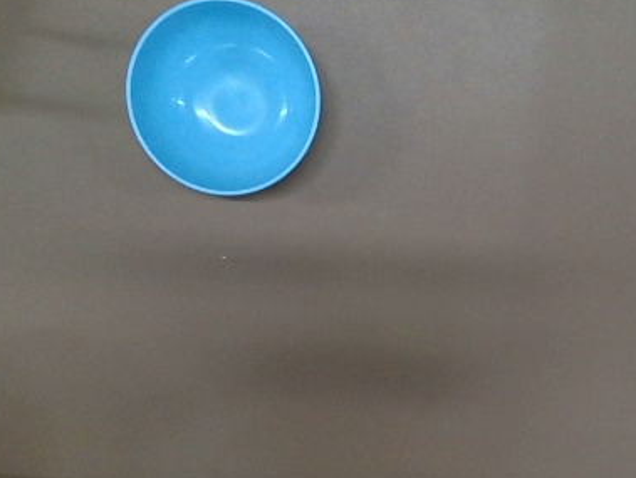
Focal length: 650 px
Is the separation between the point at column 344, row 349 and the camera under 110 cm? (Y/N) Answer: Y
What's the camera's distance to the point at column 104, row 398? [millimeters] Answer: 571 mm
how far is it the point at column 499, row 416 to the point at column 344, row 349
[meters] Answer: 0.148 m
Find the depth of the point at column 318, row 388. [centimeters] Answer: 55.5 cm
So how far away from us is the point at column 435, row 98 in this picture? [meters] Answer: 0.507 m
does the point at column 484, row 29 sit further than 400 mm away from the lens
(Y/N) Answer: Y
